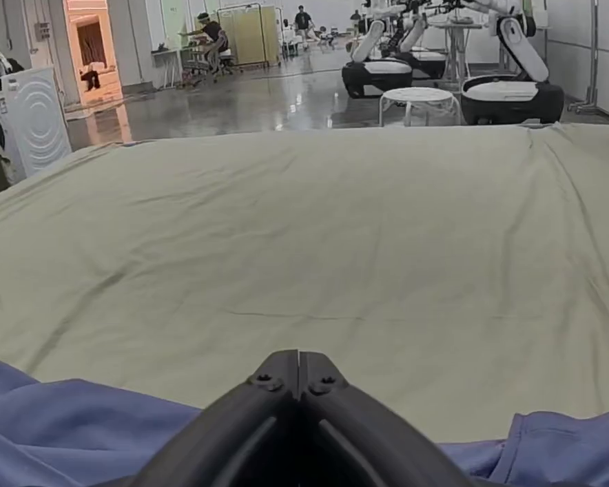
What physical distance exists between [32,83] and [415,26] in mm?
4392

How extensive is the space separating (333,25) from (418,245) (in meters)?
7.587

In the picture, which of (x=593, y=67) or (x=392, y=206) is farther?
(x=593, y=67)

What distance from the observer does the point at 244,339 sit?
389 mm

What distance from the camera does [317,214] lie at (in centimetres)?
62.1

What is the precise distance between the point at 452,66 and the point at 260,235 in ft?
15.709

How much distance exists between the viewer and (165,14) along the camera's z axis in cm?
648.4

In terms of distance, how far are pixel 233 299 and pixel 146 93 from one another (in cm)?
744.3

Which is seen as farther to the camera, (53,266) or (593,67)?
(593,67)

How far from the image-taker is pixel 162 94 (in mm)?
6240

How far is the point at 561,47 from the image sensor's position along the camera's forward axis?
3.038 metres

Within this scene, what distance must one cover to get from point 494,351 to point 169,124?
4.345 m

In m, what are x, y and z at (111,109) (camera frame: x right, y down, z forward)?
(-3.146, -2.104, 5.612)

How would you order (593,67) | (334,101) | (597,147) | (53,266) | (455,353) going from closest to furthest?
(455,353) < (53,266) < (597,147) < (593,67) < (334,101)

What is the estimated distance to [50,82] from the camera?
7.784ft

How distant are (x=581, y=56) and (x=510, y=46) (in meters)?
1.321

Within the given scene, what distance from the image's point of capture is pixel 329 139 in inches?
39.50

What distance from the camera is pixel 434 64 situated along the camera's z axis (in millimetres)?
4433

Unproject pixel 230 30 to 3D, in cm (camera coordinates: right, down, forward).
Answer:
(-147.7, -420.0, 691.2)

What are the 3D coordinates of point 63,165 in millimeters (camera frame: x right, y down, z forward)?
(-766, -227, 1072)

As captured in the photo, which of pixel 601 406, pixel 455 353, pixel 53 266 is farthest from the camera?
pixel 53 266

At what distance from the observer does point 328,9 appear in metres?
6.681

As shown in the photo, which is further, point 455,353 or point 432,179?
point 432,179
